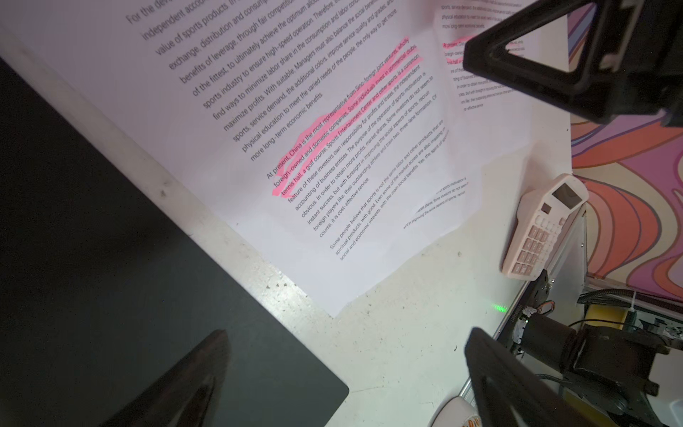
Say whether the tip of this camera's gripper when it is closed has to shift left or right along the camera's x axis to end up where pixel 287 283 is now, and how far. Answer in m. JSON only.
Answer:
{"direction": "left", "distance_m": 0.036}

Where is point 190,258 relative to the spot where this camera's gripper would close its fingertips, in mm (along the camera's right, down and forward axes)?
(-80, -27, 32)

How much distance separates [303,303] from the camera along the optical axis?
16.9 centimetres

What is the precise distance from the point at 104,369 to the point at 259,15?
0.182 metres

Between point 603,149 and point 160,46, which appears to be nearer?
point 160,46

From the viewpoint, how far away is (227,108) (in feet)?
0.409

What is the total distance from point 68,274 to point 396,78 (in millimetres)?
212

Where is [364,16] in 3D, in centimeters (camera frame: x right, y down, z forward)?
(1.5, -12.0, 15.8)

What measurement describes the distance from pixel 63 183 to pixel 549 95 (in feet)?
0.767

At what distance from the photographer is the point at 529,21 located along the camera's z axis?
126 millimetres

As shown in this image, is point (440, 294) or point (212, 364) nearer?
point (212, 364)

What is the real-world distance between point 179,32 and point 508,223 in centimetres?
37.8

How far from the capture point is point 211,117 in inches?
4.78

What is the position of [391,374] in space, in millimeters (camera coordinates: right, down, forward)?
(48, 153, 238)

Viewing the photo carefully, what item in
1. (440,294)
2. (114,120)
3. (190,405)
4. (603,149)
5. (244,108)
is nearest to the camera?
(190,405)

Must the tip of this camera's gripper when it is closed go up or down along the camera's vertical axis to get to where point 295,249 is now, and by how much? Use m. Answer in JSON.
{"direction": "up", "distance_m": 0.026}

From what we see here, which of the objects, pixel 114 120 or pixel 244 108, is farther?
pixel 244 108

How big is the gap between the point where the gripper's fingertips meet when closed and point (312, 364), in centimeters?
10.7

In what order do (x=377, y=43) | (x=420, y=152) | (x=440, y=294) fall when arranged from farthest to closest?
1. (x=440, y=294)
2. (x=420, y=152)
3. (x=377, y=43)

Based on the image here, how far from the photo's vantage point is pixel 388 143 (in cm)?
18.7

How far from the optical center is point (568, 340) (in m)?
0.324

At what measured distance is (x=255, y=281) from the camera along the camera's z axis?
0.485ft

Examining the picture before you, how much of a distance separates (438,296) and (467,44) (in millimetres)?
218

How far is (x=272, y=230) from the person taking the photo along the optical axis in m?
0.148

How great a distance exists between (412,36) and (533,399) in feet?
0.681

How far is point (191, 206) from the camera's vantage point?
12.3 cm

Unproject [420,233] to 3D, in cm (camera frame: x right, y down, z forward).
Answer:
(7.3, 2.0, 22.5)
